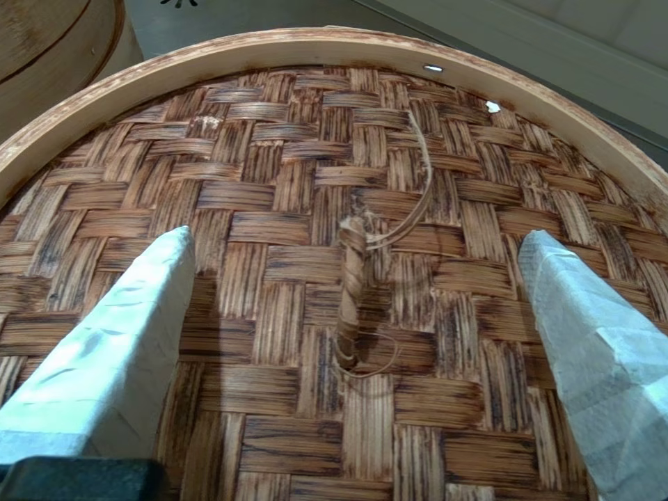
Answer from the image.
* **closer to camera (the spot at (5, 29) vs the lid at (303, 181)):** the lid at (303, 181)
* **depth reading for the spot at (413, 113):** 194 millimeters
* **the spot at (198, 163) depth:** 173 millimeters
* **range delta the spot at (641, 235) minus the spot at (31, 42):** -72 millimeters
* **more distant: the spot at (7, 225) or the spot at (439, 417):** the spot at (7, 225)
